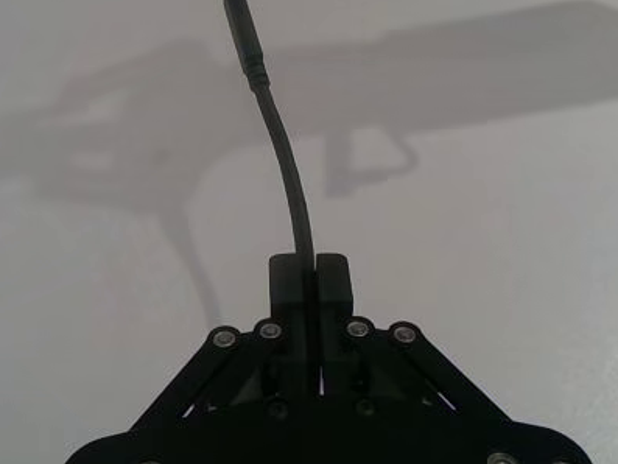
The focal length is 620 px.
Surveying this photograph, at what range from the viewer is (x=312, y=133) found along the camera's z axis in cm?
27.4

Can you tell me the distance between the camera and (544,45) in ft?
0.930

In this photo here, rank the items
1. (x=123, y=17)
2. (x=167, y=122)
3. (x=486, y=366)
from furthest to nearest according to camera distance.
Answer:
(x=123, y=17), (x=167, y=122), (x=486, y=366)

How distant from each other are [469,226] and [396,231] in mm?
28

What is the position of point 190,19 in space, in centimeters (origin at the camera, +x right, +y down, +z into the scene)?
(-6.5, -11.7, 33.0)

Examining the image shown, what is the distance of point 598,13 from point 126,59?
0.779 ft

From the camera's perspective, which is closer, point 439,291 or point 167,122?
point 439,291

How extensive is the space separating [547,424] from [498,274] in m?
0.054

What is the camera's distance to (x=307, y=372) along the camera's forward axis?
0.148m

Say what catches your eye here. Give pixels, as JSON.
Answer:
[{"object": "cable", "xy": [285, 165]}]

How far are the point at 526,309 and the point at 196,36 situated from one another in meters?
0.215

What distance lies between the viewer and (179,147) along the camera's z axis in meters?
0.279

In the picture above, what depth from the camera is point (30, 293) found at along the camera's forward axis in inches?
9.59

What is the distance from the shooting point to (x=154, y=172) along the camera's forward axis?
27.3 cm

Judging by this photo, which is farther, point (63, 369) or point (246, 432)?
point (63, 369)

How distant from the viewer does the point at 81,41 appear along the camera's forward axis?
13.06 inches

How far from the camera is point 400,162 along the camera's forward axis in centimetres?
25.9

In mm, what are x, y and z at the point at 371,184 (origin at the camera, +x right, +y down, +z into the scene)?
(26, -20, 255)
